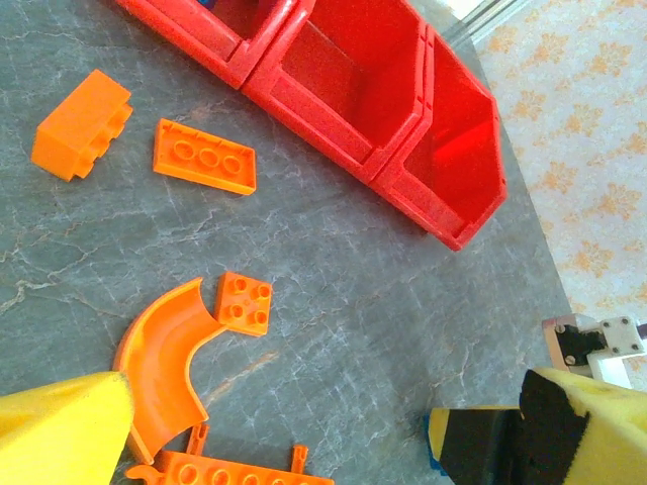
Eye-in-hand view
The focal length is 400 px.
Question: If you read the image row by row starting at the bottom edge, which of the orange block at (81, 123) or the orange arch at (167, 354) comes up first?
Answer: The orange arch.

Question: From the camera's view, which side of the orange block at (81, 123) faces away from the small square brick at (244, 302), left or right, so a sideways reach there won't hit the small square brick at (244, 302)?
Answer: Left.

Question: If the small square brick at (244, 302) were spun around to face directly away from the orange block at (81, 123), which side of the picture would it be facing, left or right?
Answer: Right.

